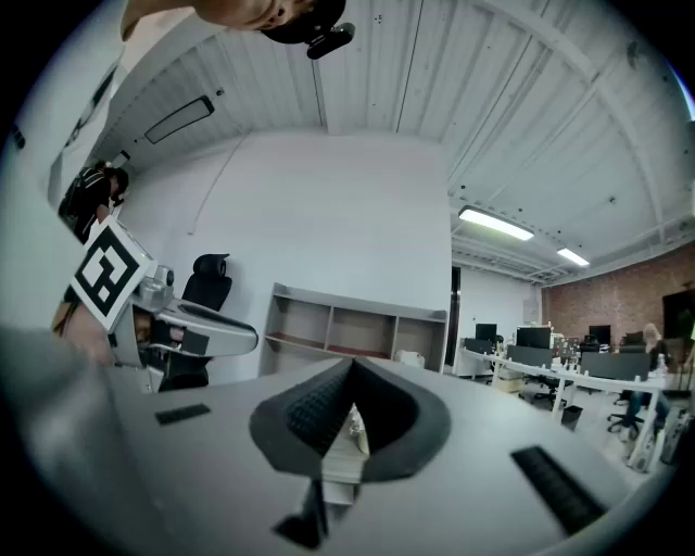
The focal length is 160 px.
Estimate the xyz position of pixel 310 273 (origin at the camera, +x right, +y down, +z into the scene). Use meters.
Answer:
(-0.226, -0.015, 0.897)

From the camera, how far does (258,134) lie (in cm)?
126.1

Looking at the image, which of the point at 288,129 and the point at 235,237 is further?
the point at 288,129

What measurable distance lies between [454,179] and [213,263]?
7.918ft

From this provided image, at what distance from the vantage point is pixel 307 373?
79 mm

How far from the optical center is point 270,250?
3.059 ft

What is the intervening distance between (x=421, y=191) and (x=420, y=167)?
0.263 m

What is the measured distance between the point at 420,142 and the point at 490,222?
46.11 inches

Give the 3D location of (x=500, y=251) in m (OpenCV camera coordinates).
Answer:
(2.874, -0.469, 2.489)

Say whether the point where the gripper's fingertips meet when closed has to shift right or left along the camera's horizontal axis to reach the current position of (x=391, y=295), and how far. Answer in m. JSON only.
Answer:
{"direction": "right", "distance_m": 0.229}

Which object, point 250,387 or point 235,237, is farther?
point 235,237

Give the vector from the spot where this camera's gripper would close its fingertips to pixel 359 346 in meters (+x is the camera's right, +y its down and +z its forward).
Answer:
(0.056, 0.319, 0.707)

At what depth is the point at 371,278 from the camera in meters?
0.888

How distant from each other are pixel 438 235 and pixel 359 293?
0.621m

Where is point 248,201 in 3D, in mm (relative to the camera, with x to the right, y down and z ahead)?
(-752, -547, 1031)

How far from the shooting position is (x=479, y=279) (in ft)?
11.471

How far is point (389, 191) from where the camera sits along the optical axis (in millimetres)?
1024

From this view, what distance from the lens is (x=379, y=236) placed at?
946 millimetres

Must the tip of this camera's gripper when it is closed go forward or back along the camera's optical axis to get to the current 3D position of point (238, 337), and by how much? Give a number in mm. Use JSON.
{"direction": "forward", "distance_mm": 37}

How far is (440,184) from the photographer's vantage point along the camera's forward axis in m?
1.051

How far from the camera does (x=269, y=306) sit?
0.730 metres

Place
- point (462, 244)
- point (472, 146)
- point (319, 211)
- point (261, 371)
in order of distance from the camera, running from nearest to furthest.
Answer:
point (261, 371) → point (319, 211) → point (472, 146) → point (462, 244)

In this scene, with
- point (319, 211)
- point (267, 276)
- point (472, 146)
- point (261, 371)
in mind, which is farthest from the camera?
point (472, 146)

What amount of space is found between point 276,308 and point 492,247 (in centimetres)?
353.4

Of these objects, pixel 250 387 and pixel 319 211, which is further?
pixel 319 211

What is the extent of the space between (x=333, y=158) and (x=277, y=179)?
46.5cm

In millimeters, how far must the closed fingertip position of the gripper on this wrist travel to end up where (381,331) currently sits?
781
